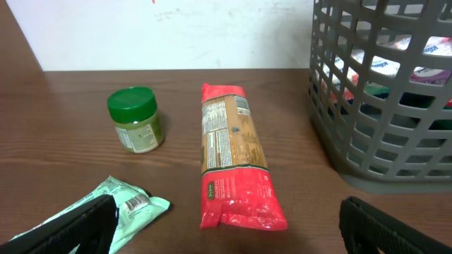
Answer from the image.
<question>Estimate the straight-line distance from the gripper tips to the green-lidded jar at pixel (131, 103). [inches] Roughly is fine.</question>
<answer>10</answer>
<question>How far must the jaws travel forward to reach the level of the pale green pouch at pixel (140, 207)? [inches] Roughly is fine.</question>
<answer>4</answer>
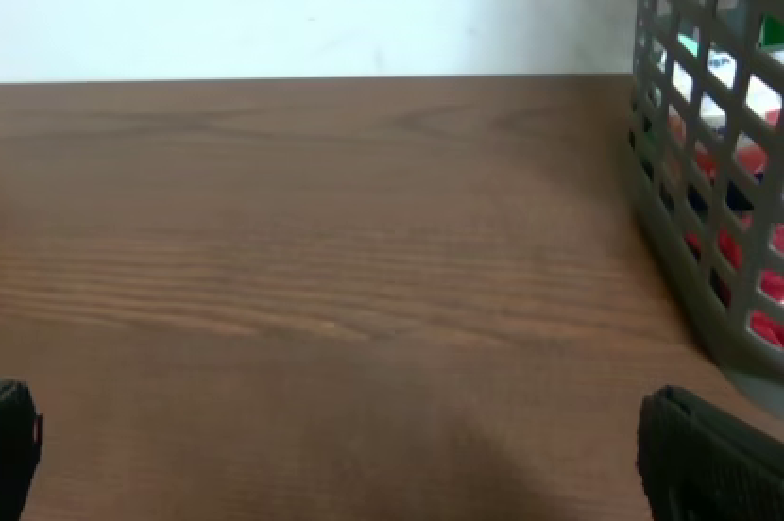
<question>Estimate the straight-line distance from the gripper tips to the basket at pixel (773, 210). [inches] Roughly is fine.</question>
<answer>8</answer>
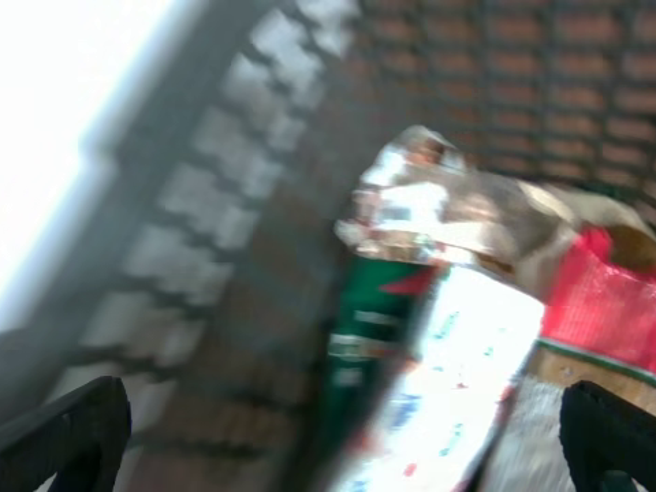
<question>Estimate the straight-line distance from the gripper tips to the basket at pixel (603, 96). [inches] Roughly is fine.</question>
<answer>9</answer>
